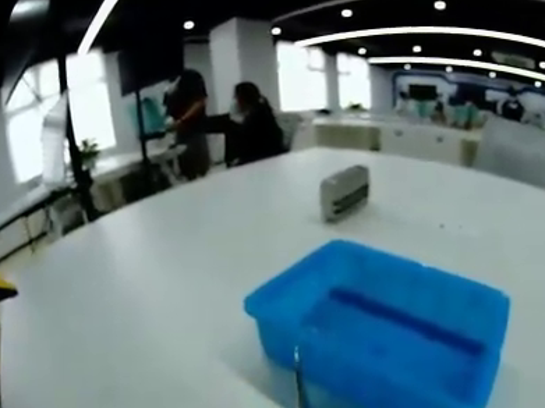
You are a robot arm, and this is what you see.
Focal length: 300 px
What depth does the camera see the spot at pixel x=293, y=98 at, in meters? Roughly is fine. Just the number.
5.0
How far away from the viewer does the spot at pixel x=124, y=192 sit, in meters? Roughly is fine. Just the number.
2.7
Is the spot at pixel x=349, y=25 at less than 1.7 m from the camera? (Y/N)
N
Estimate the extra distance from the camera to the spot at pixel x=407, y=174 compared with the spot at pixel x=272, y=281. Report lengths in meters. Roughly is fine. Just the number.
0.5
